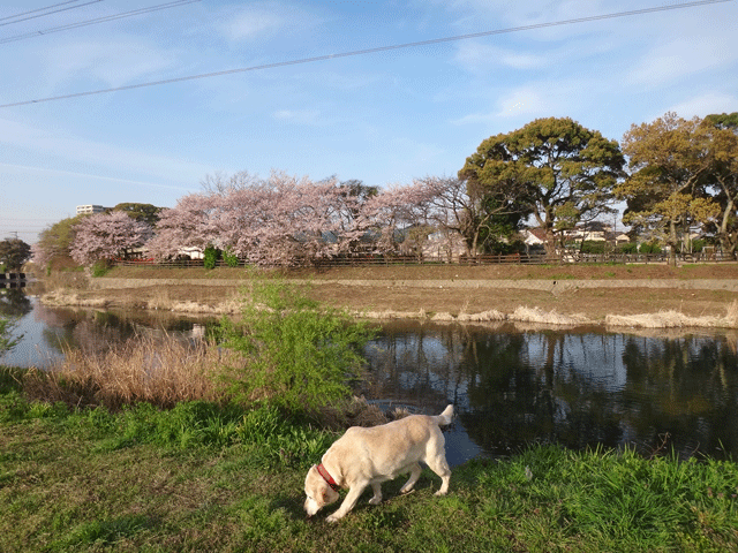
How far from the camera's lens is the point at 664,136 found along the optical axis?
30.8 metres

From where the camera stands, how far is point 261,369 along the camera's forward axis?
841cm

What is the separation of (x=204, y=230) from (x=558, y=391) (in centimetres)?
3933

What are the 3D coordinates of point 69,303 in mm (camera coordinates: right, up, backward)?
(-23855, -2160, -38281)

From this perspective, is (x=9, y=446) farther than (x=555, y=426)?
No

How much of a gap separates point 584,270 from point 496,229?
370 inches

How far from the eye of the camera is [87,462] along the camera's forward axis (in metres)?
5.74

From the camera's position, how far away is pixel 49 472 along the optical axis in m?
5.39

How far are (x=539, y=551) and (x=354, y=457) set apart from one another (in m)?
1.73

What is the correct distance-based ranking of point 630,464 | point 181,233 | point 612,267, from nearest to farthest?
point 630,464, point 612,267, point 181,233

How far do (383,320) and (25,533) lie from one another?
23.4 metres

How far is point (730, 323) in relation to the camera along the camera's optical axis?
72.9 feet

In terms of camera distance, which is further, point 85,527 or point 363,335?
point 363,335

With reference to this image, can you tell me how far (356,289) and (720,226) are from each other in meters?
26.4

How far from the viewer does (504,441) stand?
9.66 m

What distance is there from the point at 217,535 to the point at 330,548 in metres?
1.00

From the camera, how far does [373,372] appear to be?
616 inches

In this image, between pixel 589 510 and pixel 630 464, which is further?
pixel 630 464

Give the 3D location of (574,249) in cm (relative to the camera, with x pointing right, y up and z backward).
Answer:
(1930, 254, -4503)

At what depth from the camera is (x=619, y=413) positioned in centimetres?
1155

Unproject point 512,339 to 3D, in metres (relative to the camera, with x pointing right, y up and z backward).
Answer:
(6.34, -2.78, -21.22)

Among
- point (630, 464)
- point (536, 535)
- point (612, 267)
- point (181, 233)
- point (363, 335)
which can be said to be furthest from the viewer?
point (181, 233)

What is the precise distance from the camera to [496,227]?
1565 inches
